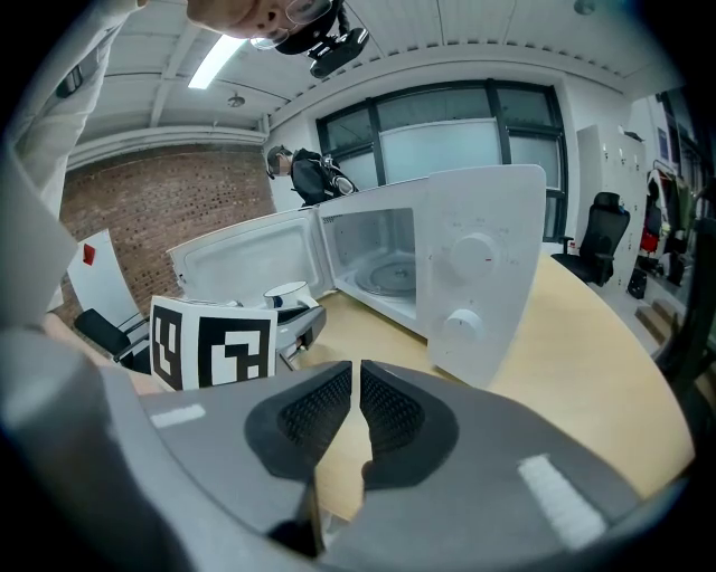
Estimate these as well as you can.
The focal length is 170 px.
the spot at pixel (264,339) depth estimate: 104 mm.
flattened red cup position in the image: Not found.
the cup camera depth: 241 mm.
